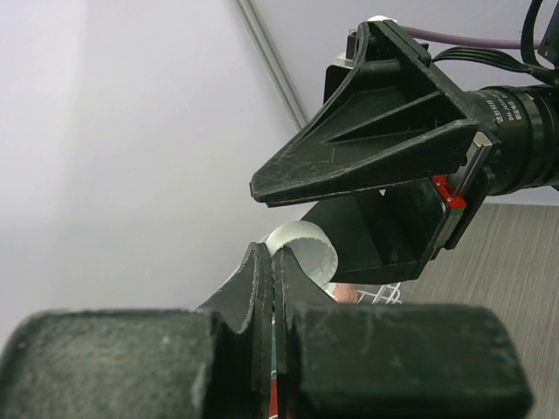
How long would a straight line from point (36, 30) to point (31, 264) be?
A. 129.0in
B. 13.7in
C. 61.1in
D. 28.9in
B
What's the distance from my viewpoint to point (486, 228)?
A. 37.8in
B. 24.6in
B
How much further from the camera does point (151, 128) appear to be than point (36, 30)?
A. 15.8in
B. 7.3in
C. 5.0in
D. 10.7in
C
